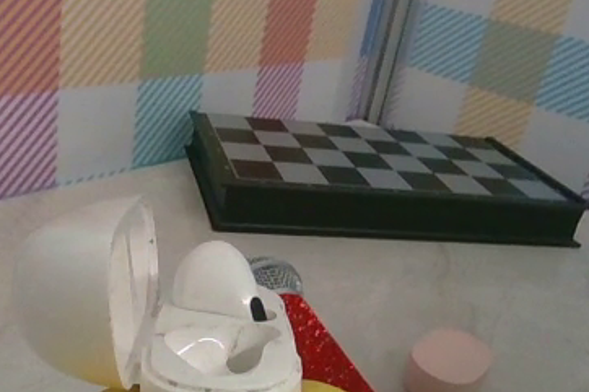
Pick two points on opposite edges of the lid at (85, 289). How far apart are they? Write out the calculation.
Actual size: about 2.2 cm
Endpoints: (81, 208), (91, 383)
Size in the image = sqrt((91 - 81)^2 + (383 - 208)^2) = 175 px
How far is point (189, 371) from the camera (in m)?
0.07
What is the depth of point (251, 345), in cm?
8.2
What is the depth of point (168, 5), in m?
0.60
